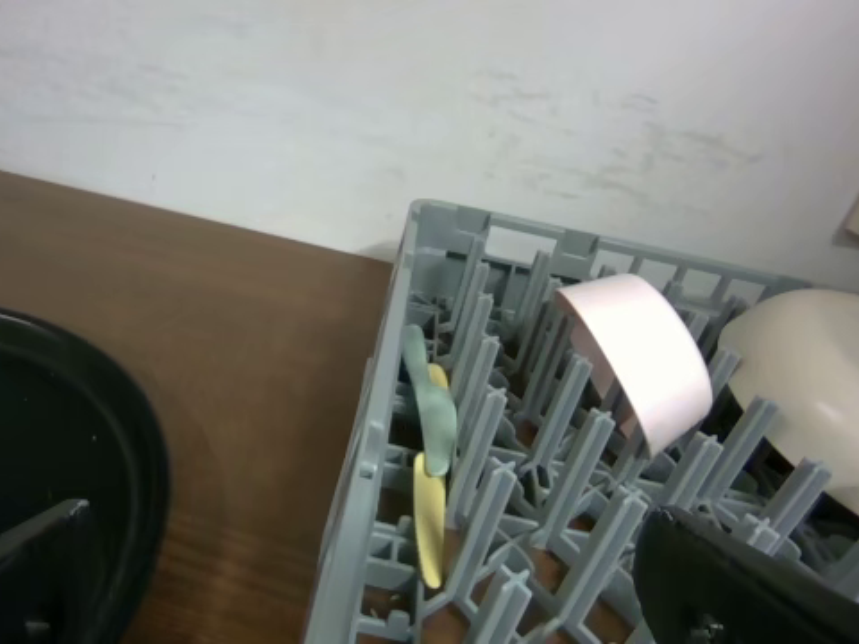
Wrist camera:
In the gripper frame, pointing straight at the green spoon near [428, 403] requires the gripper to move down.
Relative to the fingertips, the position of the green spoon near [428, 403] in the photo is higher.
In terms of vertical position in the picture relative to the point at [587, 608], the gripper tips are further up.
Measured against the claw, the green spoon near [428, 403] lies right.
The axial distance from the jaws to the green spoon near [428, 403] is 231 millimeters.
